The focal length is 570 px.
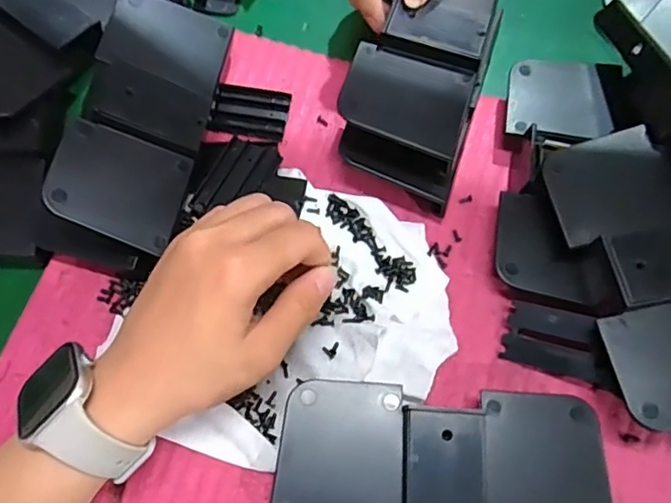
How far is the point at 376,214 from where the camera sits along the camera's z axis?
0.348 m

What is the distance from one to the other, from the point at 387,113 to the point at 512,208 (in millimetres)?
94

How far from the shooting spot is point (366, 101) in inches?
12.89

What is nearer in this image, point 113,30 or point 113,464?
point 113,464

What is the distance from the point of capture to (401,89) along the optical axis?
33.1 cm

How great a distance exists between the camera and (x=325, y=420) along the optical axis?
28.7cm

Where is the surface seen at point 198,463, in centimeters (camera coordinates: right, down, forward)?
(-7.3, 11.2, 29.4)

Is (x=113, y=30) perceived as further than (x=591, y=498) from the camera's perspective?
Yes

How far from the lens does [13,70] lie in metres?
0.356

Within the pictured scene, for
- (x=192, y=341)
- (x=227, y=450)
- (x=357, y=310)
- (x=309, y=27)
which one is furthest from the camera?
(x=309, y=27)

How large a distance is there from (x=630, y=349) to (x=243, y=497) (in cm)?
21.1

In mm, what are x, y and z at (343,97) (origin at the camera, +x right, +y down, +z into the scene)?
(4, -86, 326)

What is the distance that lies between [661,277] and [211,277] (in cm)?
22.2

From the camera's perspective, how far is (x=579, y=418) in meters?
0.290

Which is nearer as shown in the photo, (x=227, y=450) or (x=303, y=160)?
(x=227, y=450)

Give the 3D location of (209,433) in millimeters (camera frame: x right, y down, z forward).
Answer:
(-67, 97, 296)

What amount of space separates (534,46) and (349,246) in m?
0.208

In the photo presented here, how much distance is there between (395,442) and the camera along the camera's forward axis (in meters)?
0.283

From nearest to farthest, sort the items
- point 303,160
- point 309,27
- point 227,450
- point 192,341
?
point 192,341 → point 227,450 → point 303,160 → point 309,27

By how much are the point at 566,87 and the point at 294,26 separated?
190 millimetres

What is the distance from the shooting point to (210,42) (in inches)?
14.48

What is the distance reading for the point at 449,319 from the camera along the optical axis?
32.8cm

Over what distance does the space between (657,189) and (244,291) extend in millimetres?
233
